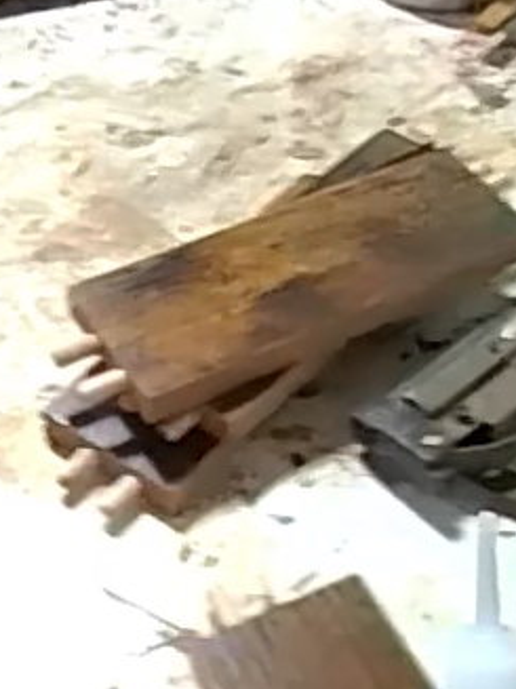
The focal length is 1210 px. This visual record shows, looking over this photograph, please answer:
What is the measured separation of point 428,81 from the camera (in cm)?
65.6

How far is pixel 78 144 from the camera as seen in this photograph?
0.603m

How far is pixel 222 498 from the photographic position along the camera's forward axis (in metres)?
0.458

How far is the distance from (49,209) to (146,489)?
177mm

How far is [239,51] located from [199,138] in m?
0.080

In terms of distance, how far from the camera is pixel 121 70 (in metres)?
0.652

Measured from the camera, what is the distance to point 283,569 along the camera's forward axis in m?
0.437

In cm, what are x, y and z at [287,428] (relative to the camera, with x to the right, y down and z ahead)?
(1.2, 3.4, 48.3)

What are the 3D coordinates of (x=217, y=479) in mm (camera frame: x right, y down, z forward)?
(-15, 51, 459)

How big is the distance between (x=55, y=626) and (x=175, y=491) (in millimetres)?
66

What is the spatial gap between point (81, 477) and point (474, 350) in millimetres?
162

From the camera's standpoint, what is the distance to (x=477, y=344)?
1.587 feet

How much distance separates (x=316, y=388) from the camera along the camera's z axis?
0.499 meters

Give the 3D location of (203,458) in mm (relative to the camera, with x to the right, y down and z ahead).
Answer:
(-21, 43, 457)

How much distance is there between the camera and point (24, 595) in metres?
0.423

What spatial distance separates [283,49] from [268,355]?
0.888ft

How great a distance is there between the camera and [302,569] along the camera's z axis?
437 mm
